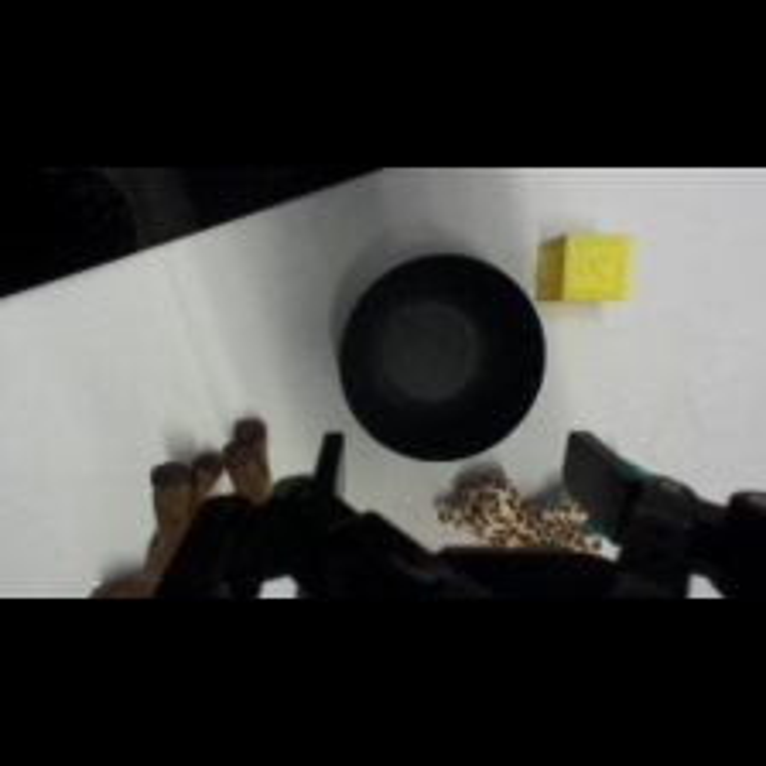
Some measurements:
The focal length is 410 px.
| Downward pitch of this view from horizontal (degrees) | 81° |
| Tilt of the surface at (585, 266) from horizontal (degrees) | 5° |
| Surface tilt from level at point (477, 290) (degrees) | 63° |
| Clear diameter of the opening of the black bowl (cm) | 17 cm |
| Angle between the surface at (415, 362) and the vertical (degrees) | 89° |
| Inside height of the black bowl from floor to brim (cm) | 6 cm |
